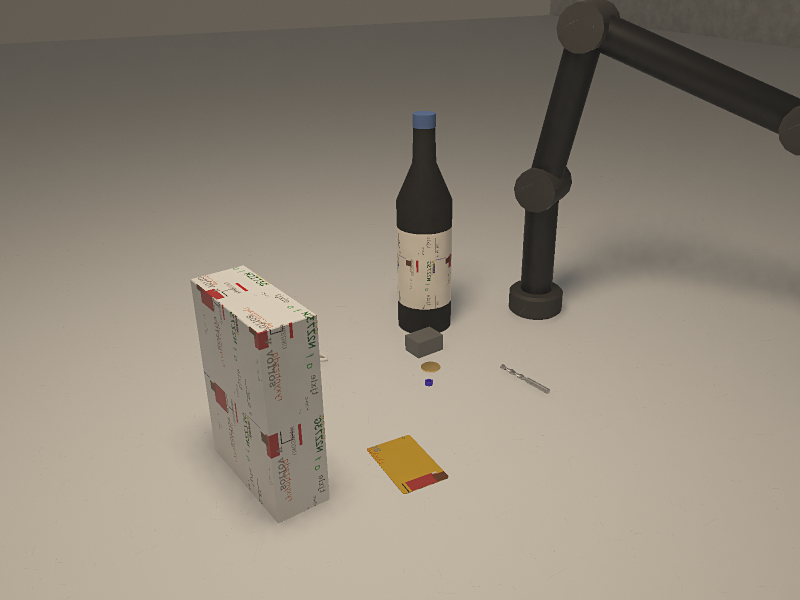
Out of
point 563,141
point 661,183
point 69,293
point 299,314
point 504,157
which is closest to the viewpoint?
point 299,314

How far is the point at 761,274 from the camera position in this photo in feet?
4.022

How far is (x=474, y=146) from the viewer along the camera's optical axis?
2.031m

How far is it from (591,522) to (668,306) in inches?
20.17

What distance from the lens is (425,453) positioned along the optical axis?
80.6 centimetres

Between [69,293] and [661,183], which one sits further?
[661,183]

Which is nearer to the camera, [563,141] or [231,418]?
[231,418]

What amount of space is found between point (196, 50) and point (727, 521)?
394.4 centimetres

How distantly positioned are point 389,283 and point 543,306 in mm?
266

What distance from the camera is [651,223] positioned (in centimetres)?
145.5

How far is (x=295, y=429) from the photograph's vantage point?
685mm

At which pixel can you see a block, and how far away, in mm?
[424,342], 989 mm

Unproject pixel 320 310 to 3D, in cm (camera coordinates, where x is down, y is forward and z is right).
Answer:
(1.6, 112.9, -12.0)

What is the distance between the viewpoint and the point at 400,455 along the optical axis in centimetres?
80.4

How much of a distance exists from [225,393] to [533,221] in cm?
51.3

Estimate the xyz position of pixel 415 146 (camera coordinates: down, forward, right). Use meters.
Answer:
(-0.198, 0.967, 0.020)

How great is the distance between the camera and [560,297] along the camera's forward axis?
1088 millimetres

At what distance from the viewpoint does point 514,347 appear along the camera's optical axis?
1.017 metres
